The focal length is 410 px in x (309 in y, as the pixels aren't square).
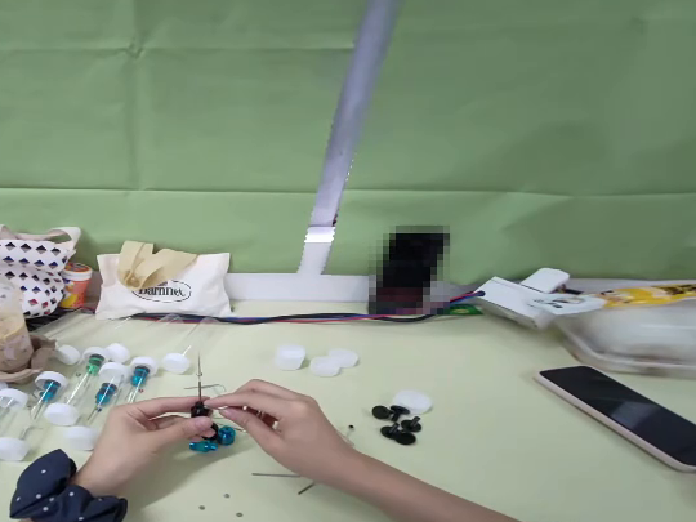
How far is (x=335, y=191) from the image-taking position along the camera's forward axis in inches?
26.84

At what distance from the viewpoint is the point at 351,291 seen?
2.314ft

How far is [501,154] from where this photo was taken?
2.046 ft

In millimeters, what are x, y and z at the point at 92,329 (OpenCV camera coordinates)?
(-333, 111, 487)

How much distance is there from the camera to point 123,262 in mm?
525

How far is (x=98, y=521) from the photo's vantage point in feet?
0.67

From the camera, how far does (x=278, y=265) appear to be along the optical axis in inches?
25.39

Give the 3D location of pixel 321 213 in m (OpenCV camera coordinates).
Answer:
(-0.041, -0.093, 0.694)

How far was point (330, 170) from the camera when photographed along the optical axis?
0.67m

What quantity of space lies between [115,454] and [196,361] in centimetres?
23.0

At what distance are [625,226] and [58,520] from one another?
80.9 centimetres

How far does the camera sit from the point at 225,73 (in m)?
0.52

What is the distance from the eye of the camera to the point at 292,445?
0.962 ft

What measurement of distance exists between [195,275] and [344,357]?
25.3cm

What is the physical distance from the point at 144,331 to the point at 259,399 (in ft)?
0.91

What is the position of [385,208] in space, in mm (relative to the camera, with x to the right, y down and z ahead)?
(41, -89, 667)

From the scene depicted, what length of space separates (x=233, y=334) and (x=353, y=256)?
0.784ft
